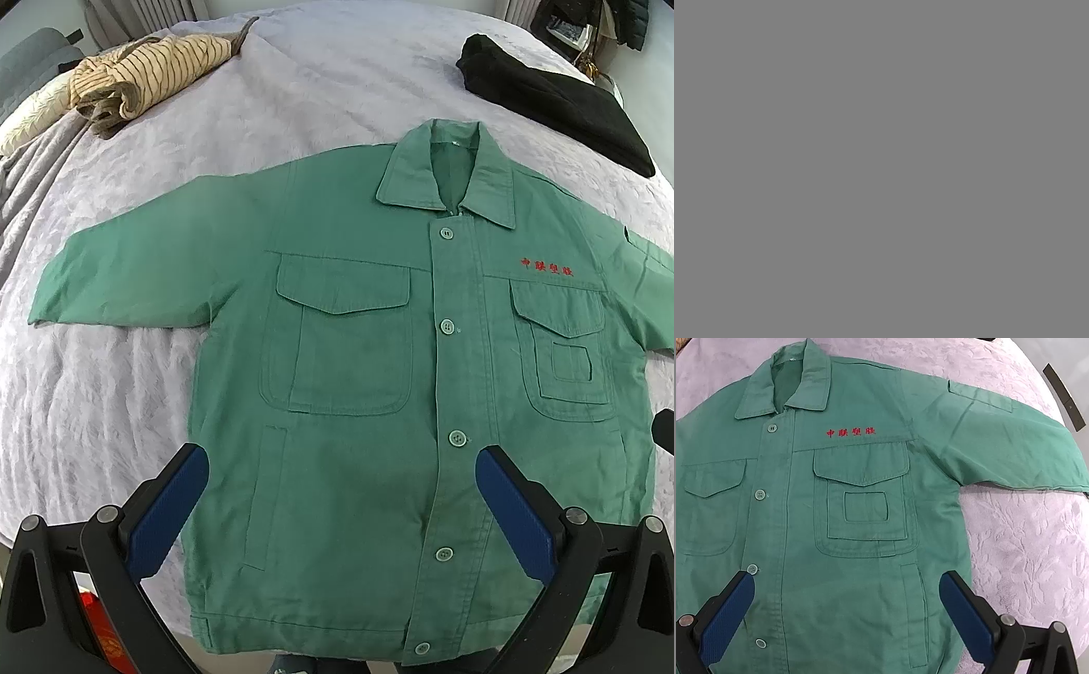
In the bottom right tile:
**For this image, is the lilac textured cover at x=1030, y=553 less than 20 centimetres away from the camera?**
No

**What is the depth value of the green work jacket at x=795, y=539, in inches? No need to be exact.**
10 inches

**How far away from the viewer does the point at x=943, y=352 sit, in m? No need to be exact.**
0.36 metres

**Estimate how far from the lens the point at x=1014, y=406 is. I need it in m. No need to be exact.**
0.32 metres

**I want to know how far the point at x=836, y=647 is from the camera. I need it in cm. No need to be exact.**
22 centimetres

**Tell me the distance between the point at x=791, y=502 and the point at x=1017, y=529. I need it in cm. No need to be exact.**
32 centimetres

